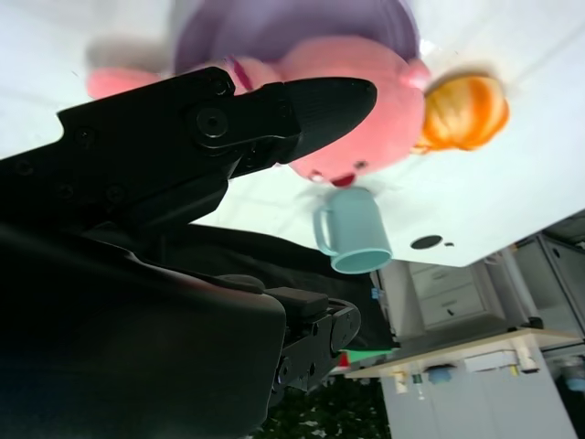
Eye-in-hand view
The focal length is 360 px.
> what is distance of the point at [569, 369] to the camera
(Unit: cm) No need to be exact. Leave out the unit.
192
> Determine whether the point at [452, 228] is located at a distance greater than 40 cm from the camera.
Yep
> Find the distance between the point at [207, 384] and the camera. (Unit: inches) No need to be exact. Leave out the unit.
3
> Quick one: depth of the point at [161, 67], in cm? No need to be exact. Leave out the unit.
30
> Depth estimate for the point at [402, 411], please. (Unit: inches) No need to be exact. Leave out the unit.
96
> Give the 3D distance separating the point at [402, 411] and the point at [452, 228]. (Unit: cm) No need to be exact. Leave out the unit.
225
